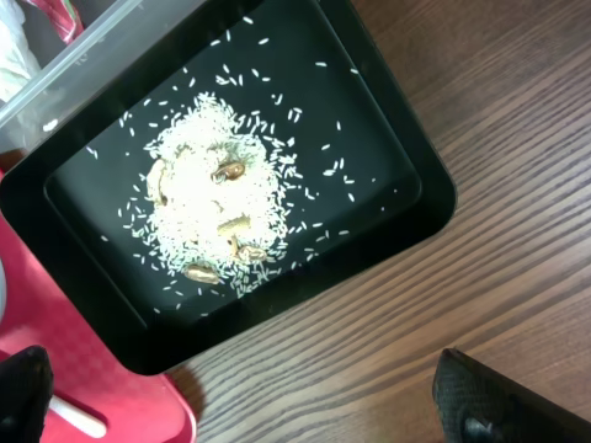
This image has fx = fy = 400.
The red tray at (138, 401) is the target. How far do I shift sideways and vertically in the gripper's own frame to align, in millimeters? 98 mm left, then 237 mm down
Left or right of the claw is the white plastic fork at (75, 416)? left
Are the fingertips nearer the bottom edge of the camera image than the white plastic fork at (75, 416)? no
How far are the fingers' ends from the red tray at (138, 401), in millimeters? 322 mm
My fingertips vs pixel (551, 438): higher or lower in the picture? higher
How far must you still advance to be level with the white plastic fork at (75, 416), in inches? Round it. 8 in
